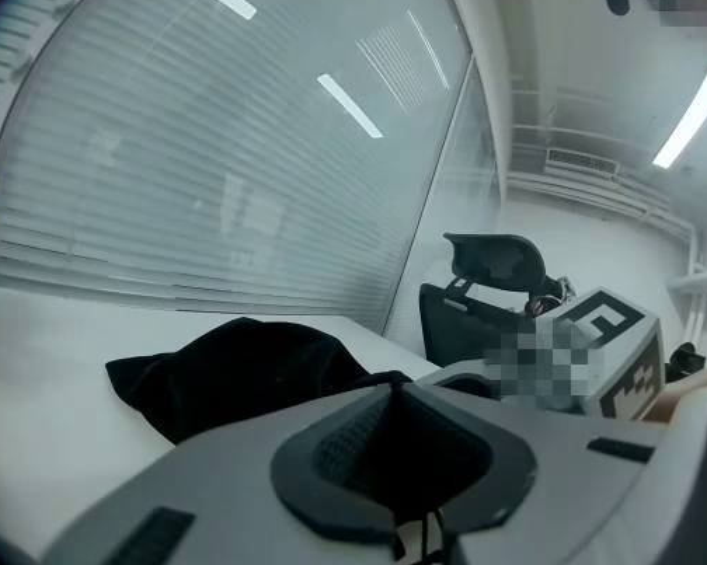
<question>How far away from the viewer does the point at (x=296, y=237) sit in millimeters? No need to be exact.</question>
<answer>487</answer>
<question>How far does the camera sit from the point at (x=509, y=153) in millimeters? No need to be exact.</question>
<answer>2044</answer>
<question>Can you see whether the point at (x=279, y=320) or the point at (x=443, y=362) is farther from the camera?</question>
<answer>point at (x=443, y=362)</answer>
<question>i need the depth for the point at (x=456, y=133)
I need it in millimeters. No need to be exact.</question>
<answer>859</answer>
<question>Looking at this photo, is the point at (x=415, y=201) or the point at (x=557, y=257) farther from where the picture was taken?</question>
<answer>point at (x=557, y=257)</answer>
